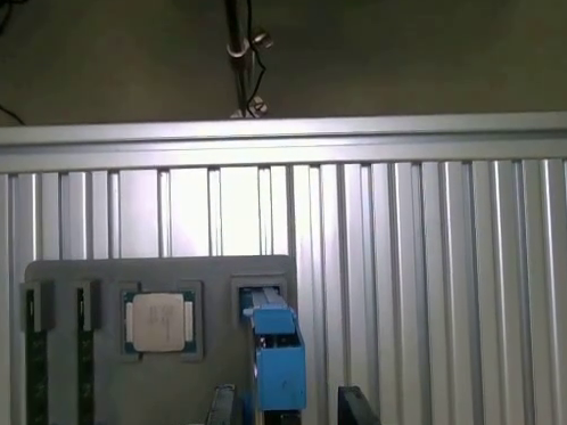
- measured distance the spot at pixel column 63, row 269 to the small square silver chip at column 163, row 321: 8.8 centimetres
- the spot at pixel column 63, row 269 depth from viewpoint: 32.5 centimetres
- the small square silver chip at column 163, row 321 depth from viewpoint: 31.4 centimetres
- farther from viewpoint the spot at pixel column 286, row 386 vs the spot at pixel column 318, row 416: the spot at pixel column 318, row 416
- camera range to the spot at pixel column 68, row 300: 32.2 centimetres
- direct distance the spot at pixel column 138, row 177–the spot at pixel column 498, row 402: 32.8 centimetres
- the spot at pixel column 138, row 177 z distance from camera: 34.4 centimetres
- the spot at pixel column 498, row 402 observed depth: 35.0 centimetres
